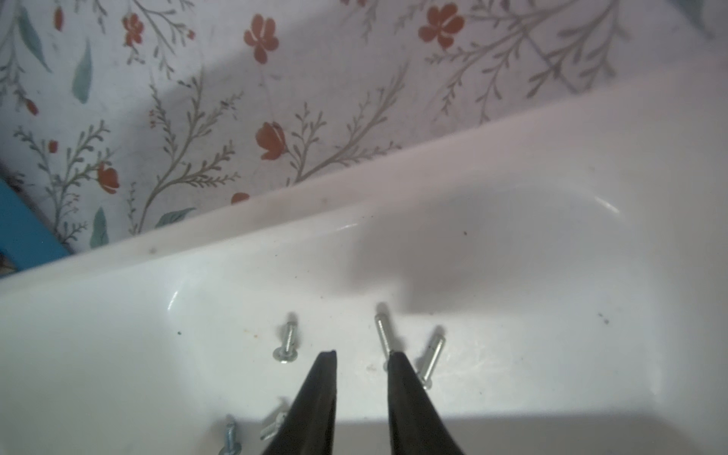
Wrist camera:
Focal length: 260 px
[request] Is my end effector aligned on the screw near x=284, y=354 inside 1 inch?
[reply] No.
[request] Forward gap along the tool axis between gripper tips and the screw near x=284, y=354? Answer in inches. Round it. Don't use digits.
[reply] One inch.
